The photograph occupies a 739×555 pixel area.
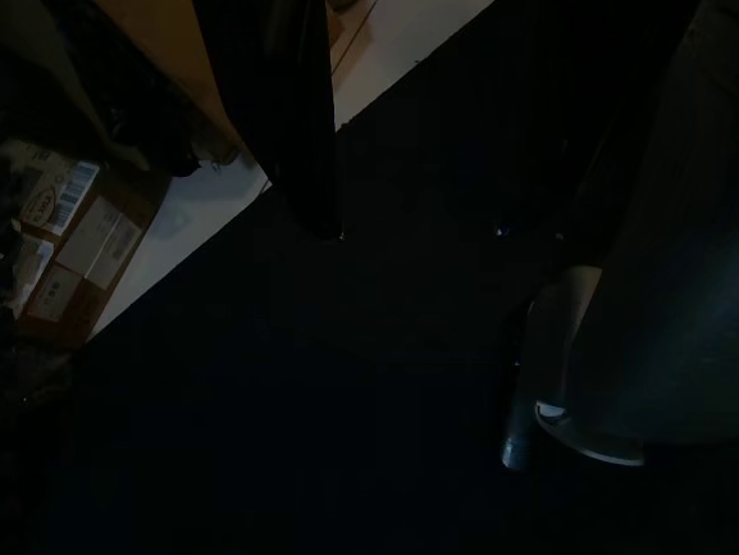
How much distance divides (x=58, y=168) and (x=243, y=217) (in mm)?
235

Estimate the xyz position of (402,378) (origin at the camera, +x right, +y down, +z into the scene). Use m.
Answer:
(0.042, 0.127, 0.629)

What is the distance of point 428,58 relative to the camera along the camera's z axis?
2.521 feet

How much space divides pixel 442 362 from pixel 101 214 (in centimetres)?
47.9

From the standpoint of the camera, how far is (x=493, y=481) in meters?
0.584

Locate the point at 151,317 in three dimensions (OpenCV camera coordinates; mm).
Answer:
(-295, 54, 687)

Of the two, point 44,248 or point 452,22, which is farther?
point 452,22

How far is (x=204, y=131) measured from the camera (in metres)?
0.655

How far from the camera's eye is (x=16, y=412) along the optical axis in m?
0.611

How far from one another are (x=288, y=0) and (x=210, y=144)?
25.95 inches

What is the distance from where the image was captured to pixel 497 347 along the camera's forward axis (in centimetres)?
63.0

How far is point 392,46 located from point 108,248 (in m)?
0.513

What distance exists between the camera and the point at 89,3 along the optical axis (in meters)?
0.513

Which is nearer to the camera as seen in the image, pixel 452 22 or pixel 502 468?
pixel 502 468

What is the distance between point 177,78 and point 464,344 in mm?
455

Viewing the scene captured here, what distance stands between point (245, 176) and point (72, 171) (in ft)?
0.722

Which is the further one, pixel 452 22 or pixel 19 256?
pixel 452 22

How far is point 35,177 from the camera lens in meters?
0.639

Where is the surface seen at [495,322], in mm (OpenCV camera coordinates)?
(161, 57, 643)

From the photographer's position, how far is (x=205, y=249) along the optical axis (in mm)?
709

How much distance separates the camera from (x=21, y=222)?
0.621m
